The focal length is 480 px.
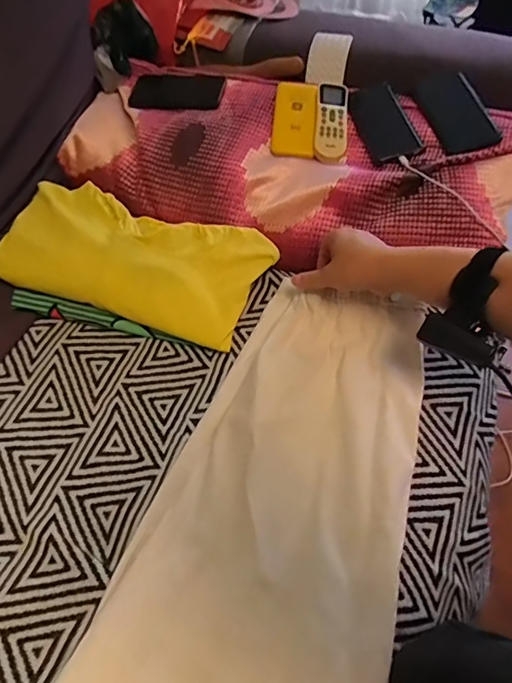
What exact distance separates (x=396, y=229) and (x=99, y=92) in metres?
0.587

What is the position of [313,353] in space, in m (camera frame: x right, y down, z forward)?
(0.070, 0.015, 0.583)

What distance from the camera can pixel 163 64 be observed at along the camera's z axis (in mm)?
875

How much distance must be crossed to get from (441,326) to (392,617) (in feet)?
0.901

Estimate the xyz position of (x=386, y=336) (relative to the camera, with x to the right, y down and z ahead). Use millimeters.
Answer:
(159, -6, 584)

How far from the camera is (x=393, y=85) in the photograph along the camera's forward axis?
79.8cm

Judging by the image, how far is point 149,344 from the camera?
0.660m

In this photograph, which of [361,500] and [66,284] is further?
[66,284]

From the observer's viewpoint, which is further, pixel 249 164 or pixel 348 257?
pixel 249 164

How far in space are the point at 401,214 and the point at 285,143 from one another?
22.3 cm

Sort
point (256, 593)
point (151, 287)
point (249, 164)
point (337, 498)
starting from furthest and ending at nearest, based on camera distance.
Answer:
point (249, 164)
point (151, 287)
point (337, 498)
point (256, 593)

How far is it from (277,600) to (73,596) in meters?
0.210

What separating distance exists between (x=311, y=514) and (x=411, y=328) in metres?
0.255

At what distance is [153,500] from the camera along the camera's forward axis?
0.537 m

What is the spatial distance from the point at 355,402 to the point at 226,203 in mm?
354

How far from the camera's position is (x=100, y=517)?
0.535 m

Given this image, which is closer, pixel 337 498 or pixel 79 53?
pixel 337 498

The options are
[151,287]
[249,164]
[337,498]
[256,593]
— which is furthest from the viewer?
[249,164]

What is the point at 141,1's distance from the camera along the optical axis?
86.9 cm

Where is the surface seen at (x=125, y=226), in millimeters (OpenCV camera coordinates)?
(-182, -160, 664)

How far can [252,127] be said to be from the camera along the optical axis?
762 mm

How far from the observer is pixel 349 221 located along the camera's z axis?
675mm

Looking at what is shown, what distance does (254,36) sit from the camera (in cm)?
85.3
